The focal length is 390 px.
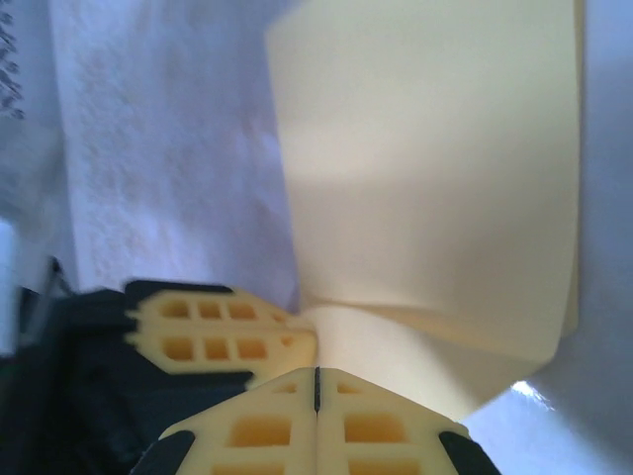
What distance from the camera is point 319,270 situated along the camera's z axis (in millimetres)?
146

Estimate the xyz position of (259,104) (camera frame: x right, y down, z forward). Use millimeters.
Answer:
(-24, -58, 163)

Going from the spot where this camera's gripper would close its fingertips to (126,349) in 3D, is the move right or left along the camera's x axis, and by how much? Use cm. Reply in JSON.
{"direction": "left", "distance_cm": 5.7}

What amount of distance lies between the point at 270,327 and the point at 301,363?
17 millimetres

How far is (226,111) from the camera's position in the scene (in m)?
0.184

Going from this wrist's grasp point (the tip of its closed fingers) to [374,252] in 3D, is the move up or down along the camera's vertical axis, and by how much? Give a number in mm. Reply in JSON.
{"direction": "up", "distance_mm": 32}

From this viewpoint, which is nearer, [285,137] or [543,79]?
[543,79]

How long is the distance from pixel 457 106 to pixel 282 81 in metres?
0.076

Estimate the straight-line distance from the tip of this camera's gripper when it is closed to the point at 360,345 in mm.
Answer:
44

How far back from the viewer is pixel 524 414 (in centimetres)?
9.4

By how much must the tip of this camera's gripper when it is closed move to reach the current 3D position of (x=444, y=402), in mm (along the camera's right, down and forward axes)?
(36, 11, 18)

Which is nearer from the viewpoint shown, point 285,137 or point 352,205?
point 352,205

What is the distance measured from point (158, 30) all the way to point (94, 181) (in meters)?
0.230

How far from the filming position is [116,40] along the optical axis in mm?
298

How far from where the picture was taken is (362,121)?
12.2 centimetres

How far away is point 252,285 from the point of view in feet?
0.605

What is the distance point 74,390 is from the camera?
0.106 meters

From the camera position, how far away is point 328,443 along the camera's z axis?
60 mm

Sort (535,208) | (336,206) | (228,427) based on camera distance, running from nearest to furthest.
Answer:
(228,427)
(535,208)
(336,206)

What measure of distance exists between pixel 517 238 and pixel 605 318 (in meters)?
0.024

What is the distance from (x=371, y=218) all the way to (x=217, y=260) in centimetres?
11.3

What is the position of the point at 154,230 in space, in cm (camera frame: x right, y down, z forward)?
(-11.7, -0.8, 28.0)

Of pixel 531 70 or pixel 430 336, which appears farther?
pixel 430 336

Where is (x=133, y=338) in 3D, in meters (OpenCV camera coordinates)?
(-0.056, 0.030, 0.119)

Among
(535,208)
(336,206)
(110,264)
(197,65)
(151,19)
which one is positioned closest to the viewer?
(535,208)

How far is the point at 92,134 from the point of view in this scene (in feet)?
1.278

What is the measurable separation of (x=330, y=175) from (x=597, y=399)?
0.314 ft
